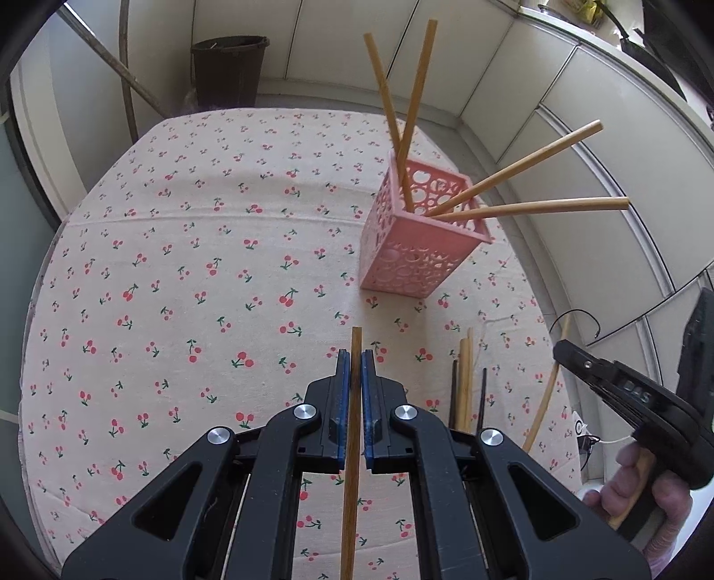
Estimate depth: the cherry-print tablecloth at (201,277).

21.3 centimeters

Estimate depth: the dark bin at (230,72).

54.9 centimeters

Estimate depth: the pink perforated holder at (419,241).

18.7 centimeters

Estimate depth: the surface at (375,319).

23.9 centimeters

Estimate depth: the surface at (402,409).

7.5 centimeters

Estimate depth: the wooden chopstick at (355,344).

12.9 centimeters

